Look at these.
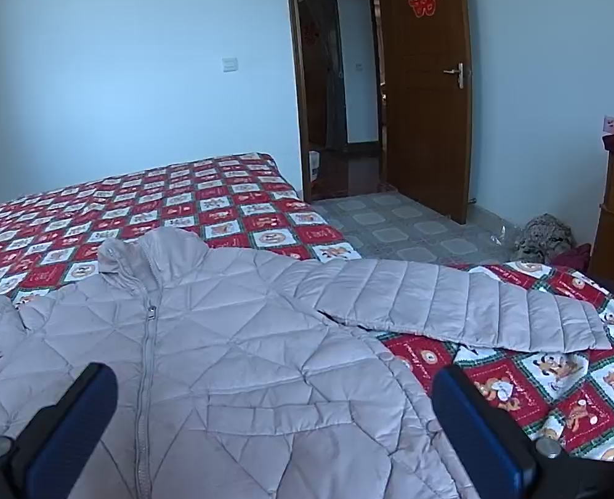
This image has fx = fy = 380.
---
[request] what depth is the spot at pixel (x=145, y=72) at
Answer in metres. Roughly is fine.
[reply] Somewhere near 2.0 m.
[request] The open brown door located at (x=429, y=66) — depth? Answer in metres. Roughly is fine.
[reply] Maybe 2.1 m.
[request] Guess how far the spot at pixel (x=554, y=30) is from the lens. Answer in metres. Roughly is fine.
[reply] Depth: 1.3 m.
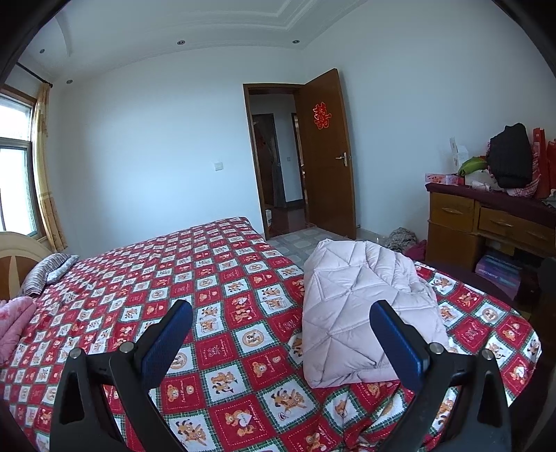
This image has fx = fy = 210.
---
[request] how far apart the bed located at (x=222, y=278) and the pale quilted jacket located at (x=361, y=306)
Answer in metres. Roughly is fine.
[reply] It comes to 0.5 m.
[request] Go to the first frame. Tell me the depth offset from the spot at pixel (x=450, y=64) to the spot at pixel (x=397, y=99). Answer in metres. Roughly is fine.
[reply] 0.7 m farther.
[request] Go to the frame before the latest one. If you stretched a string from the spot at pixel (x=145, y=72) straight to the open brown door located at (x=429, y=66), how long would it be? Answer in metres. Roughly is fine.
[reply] roughly 1.8 m
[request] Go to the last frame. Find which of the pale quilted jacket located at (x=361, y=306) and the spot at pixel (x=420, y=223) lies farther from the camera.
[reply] The spot at pixel (x=420, y=223) is more distant.
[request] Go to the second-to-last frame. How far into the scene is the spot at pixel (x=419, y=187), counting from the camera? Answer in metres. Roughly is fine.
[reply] Approximately 2.7 m.
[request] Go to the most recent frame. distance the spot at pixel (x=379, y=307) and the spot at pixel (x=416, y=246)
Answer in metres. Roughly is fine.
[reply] Approximately 1.6 m.
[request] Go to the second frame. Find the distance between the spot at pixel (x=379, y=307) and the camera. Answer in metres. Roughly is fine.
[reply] Maybe 0.1 m.
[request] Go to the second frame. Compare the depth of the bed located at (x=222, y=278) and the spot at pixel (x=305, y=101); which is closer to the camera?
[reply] It's the bed located at (x=222, y=278).
